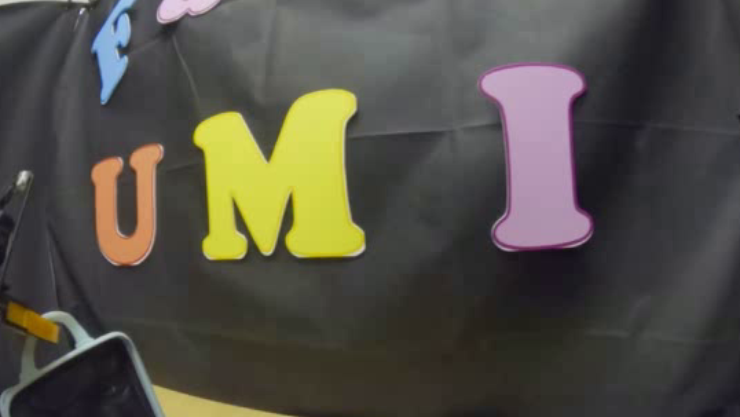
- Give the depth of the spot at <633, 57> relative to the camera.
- Roughly 608 mm from the viewpoint.
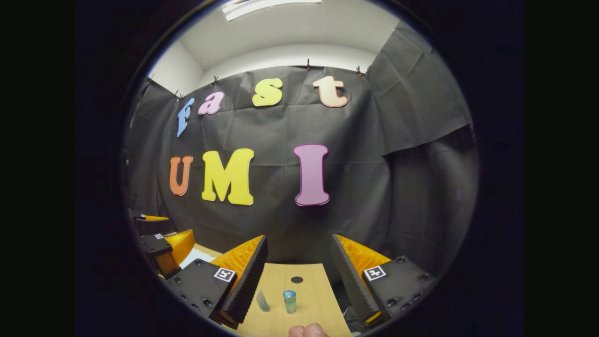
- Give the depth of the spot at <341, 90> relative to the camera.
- Roughly 700 mm from the viewpoint.
